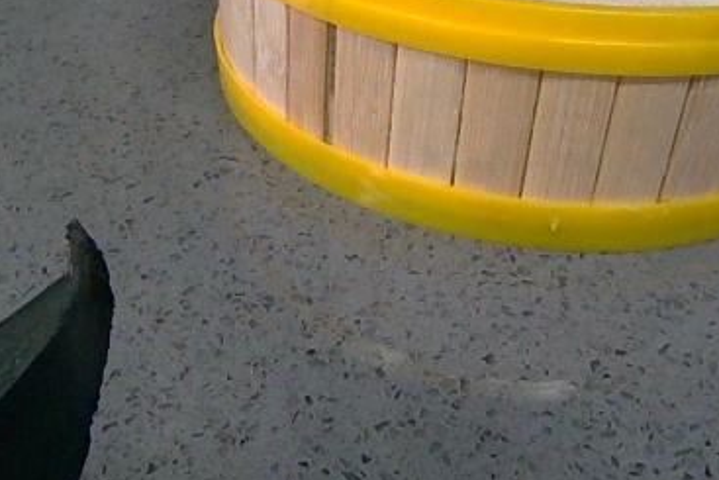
Verify: TCP axis passes within 2 cm of the yellow-rimmed wooden steamer basket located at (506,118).
Answer: no
how much further does the gripper need to advance to be level with the yellow-rimmed wooden steamer basket
Answer in a sentence.
Answer: I'd say 8.4 cm.
